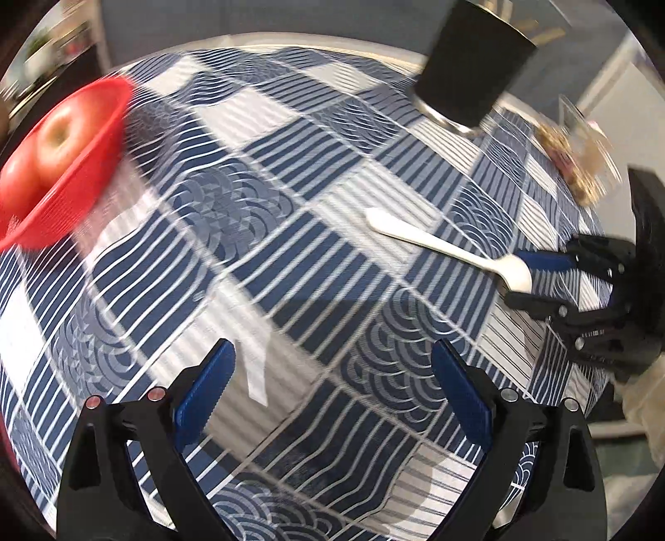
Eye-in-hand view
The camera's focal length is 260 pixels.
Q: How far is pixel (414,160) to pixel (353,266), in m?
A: 0.124
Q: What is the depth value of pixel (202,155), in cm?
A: 16.2
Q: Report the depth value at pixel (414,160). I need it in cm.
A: 20.6
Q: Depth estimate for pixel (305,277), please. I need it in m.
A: 0.147
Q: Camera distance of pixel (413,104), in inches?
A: 9.8
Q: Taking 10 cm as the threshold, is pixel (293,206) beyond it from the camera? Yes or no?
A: Yes.
